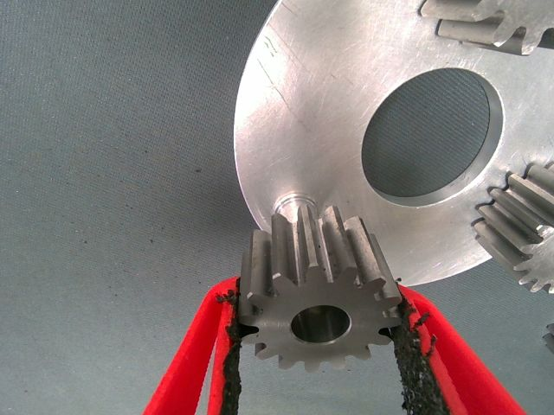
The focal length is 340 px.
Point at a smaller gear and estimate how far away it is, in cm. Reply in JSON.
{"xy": [315, 303], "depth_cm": 8.1}
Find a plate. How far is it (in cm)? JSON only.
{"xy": [320, 112], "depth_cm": 11.1}
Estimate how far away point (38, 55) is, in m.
0.100
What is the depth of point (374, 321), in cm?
8.5
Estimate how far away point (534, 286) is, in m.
0.124
